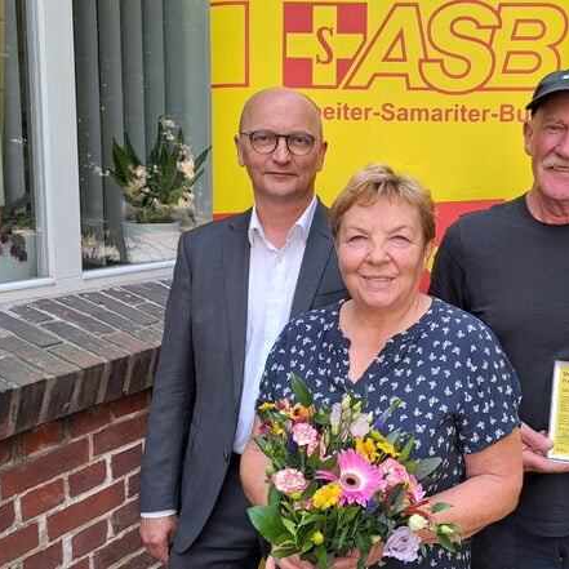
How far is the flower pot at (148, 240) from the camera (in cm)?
334.8
